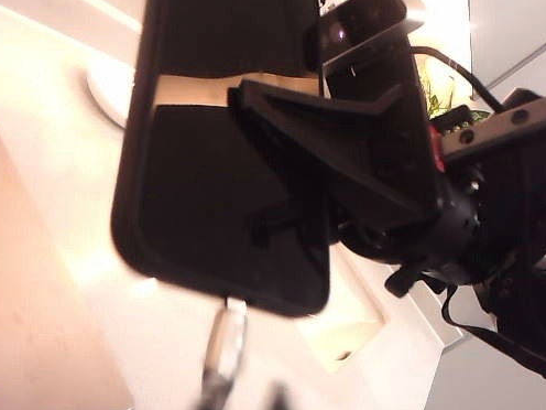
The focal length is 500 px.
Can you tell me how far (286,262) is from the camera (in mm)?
162

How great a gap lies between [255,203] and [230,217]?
0.55 inches

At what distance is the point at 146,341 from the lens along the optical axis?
362mm

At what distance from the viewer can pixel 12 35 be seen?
476mm

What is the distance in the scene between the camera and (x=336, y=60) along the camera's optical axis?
0.250 metres

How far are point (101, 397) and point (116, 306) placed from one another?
9.5 cm

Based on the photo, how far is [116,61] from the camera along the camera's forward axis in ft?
2.078

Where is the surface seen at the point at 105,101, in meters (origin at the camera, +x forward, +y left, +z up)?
(0.512, 0.168, 0.104)

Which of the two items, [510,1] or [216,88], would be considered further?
[510,1]

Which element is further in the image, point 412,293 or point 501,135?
point 412,293

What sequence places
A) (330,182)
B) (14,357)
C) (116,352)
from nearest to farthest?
(330,182)
(14,357)
(116,352)

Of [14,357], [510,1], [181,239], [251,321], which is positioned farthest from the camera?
[510,1]

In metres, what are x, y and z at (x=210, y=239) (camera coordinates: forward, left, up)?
(0.139, 0.017, -0.010)

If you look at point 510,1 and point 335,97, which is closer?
point 335,97

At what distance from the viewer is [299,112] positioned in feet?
0.584

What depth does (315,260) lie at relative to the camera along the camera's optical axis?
0.174m

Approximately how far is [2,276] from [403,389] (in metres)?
0.637

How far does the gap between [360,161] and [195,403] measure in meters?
0.245

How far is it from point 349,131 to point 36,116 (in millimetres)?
325

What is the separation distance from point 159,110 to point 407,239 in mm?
137

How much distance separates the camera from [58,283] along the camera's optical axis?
0.973 feet

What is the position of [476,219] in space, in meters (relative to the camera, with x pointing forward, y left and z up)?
(0.258, -0.106, -0.008)

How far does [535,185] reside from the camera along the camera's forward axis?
0.841 ft
